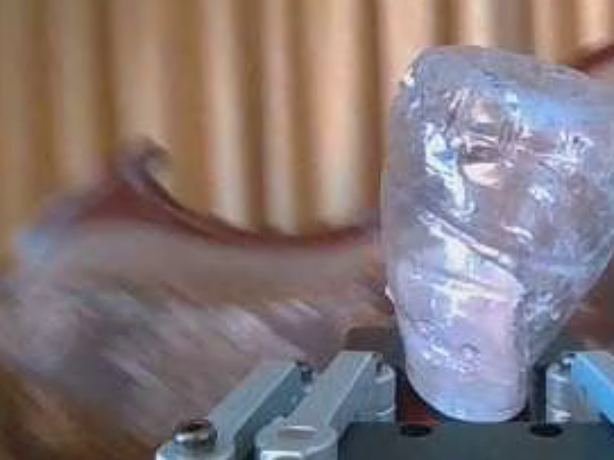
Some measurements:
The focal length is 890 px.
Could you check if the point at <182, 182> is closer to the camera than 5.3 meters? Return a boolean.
True
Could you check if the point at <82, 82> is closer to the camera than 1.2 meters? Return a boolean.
False
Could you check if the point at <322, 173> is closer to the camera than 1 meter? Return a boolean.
False
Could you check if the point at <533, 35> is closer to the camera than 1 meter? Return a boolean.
False
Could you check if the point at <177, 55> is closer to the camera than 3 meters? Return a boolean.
True
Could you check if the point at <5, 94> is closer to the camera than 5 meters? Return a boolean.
True
